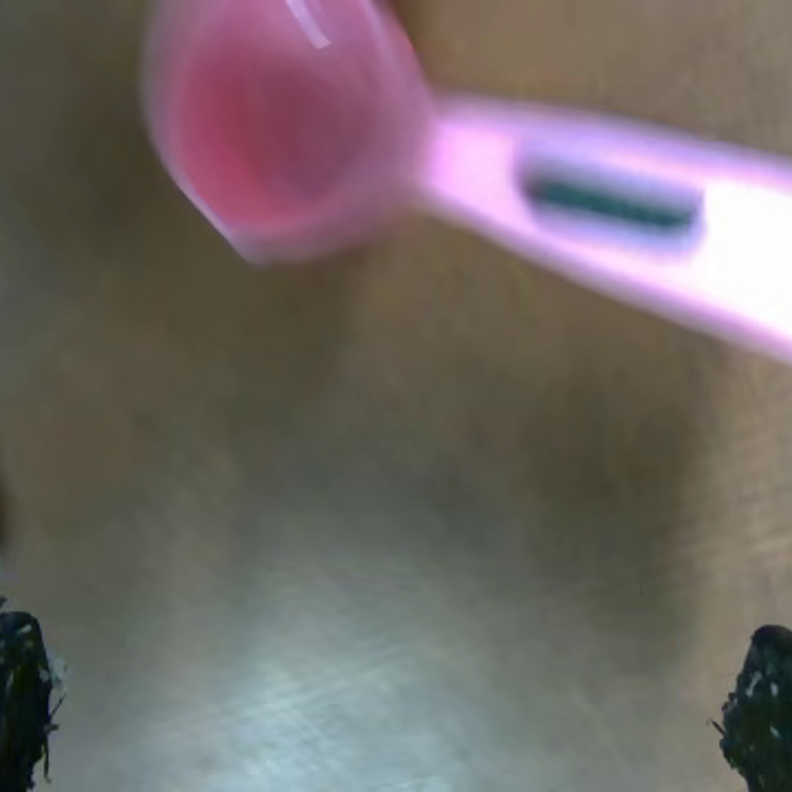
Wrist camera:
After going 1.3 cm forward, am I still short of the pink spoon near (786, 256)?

yes

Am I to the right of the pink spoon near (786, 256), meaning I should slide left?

no

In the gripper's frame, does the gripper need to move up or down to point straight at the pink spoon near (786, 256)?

up

